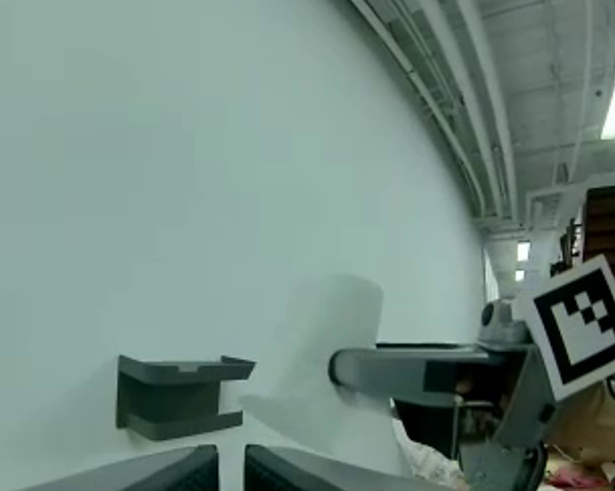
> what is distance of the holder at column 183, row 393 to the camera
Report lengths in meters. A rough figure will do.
It's roughly 0.37 metres from the lens.
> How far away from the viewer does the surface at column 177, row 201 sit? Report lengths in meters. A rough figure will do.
Roughly 0.43 metres.
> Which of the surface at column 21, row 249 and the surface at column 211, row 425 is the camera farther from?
The surface at column 211, row 425, it's more distant.
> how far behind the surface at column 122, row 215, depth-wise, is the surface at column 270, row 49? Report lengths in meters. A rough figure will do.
0.36 metres, approximately.
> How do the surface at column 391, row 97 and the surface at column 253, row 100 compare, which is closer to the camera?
It looks like the surface at column 253, row 100 is nearer.
